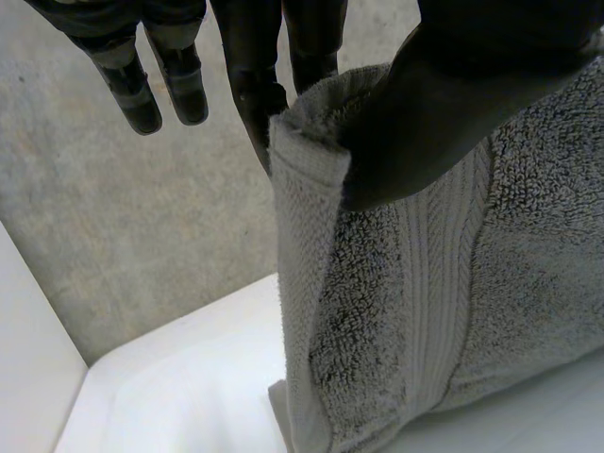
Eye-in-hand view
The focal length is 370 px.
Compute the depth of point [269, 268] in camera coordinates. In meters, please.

0.756 m.

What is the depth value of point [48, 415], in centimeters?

47.4 cm.

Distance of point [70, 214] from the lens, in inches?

24.6 in.

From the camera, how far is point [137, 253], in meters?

0.668 m.

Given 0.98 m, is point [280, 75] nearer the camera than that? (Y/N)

Y.

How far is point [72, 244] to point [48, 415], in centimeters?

27.4 cm.

